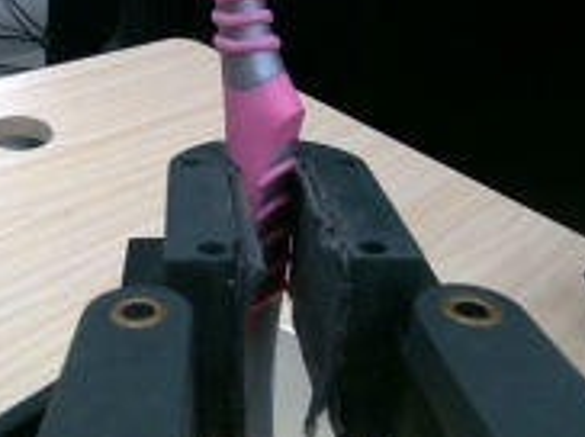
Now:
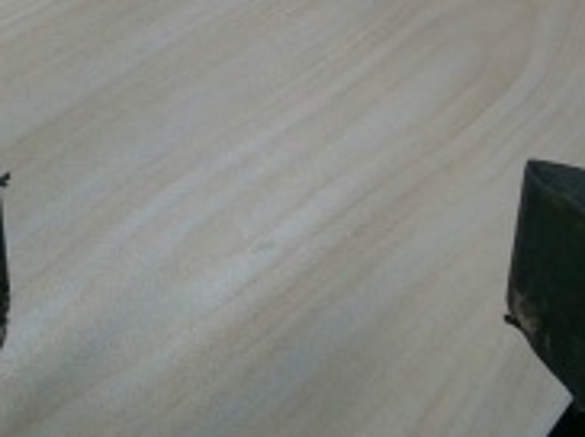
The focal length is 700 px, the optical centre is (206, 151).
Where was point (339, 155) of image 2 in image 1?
out of view
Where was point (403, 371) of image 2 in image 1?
out of view
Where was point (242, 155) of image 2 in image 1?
out of view
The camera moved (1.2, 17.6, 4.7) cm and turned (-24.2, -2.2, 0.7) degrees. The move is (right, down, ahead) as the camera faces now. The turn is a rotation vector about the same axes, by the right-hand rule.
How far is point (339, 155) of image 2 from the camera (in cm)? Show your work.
In image 1: out of view, so can't triangulate
Estimated depth ≈ 15.3 cm
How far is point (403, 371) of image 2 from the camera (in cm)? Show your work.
In image 1: out of view, so can't triangulate
Estimated depth ≈ 12.7 cm
